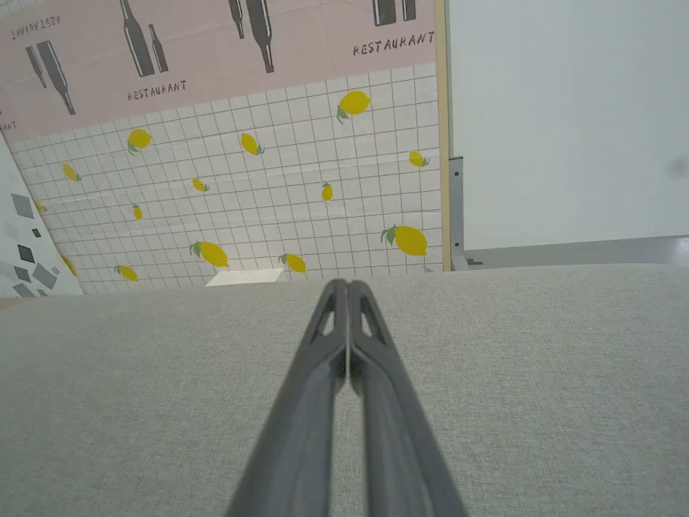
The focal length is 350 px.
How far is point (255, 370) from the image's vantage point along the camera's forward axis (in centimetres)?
31.4

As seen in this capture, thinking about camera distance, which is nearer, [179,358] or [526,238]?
[179,358]

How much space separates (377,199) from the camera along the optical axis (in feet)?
2.950

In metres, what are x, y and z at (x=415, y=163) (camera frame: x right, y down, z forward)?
(0.168, -0.225, 0.846)

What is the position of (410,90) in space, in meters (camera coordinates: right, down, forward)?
(0.146, -0.370, 0.782)

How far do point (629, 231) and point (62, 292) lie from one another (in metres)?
1.851

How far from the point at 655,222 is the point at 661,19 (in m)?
0.501

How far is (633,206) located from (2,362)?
1341 millimetres

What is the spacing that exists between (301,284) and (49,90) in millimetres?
991

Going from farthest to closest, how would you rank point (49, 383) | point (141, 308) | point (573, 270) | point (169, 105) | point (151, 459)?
point (169, 105)
point (141, 308)
point (573, 270)
point (49, 383)
point (151, 459)

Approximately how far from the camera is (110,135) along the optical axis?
939 mm

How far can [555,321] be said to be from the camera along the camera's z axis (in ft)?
1.069

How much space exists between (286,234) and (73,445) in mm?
755

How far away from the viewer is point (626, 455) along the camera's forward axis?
20.7cm

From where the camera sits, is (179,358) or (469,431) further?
(179,358)

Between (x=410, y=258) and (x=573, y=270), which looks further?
(x=410, y=258)

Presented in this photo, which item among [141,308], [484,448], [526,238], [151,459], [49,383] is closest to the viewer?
[484,448]

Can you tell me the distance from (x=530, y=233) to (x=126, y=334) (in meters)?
1.036

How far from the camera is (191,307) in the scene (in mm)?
447

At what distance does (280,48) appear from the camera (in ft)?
2.582

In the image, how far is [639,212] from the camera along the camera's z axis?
97.2 centimetres

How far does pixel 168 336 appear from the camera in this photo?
386 mm

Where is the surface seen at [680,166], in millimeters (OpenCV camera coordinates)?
(861, -235, 905)
